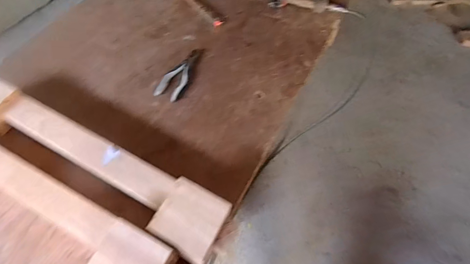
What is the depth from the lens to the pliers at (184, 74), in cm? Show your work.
Edge pixels: (202, 48), (170, 101)
True size parallel to the image plane ~ 18.1 cm
Size in pixels = sqrt((202 - 170)**2 + (101 - 48)**2) = 62 px
Focal length ~ 290 px
Distance = focal length * true size / size in pixels = 290 * 18.1 / 62 = 84.7 cm
